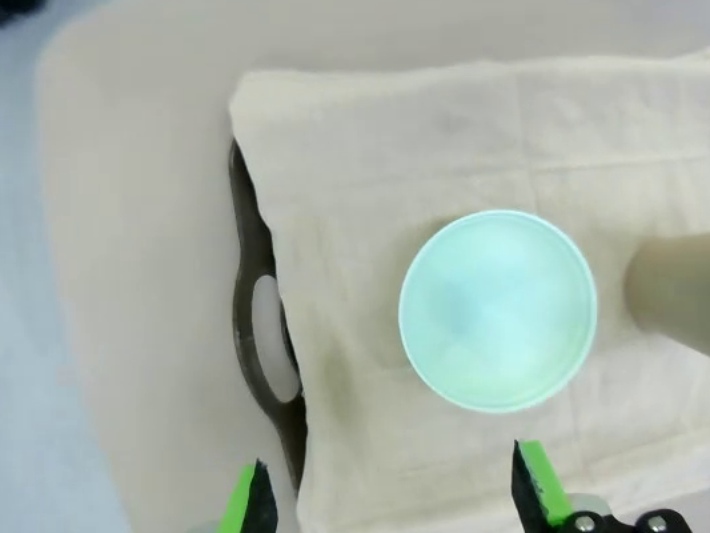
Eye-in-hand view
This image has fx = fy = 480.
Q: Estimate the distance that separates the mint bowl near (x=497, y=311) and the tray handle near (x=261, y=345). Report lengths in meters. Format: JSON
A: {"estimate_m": 0.157}
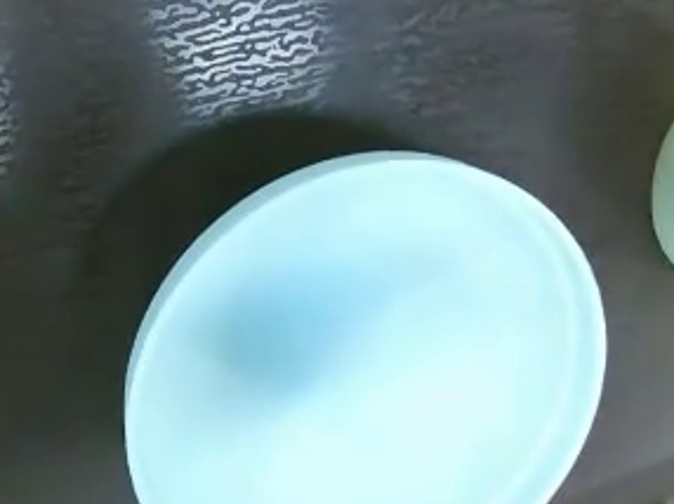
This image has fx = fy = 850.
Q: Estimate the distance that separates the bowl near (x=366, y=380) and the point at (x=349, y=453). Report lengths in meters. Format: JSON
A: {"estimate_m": 0.019}
